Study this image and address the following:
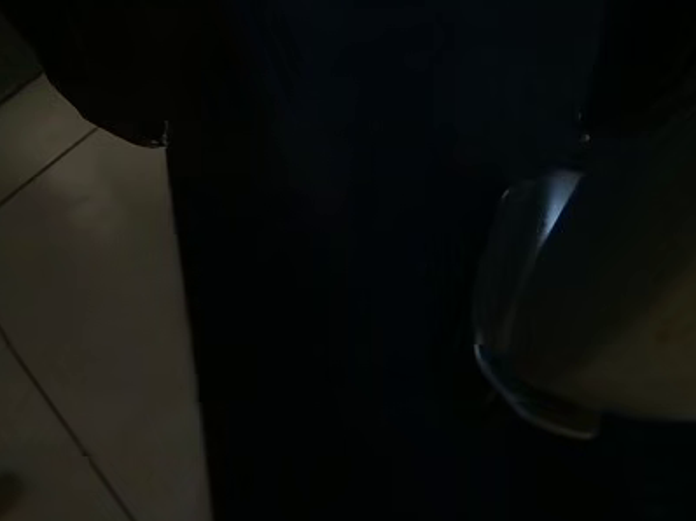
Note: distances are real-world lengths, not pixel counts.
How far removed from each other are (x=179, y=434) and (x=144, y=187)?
0.816ft

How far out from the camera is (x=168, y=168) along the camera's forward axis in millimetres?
704

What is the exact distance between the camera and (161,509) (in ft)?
2.026

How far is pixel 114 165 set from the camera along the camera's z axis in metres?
0.711

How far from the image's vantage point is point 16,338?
668 millimetres

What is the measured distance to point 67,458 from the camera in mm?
632

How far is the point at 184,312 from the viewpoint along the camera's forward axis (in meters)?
0.666

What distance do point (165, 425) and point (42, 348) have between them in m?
0.147

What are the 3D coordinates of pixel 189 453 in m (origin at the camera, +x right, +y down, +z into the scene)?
(-0.143, 0.174, 0.630)

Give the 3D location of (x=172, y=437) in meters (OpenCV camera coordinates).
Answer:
(-0.159, 0.160, 0.632)

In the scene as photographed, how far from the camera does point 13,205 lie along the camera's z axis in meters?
0.710

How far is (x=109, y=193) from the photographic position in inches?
27.69

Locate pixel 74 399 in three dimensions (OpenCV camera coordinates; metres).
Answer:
(-0.257, 0.130, 0.646)

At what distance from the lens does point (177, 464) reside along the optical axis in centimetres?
62.6
